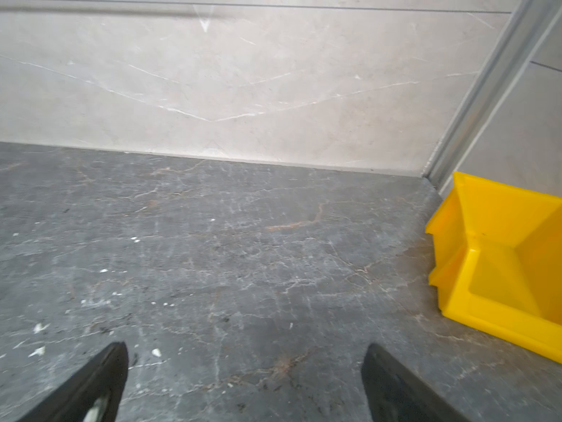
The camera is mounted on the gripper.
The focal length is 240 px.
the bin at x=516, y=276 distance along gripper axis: 165mm
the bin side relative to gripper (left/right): right
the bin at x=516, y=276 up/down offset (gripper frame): down by 105mm
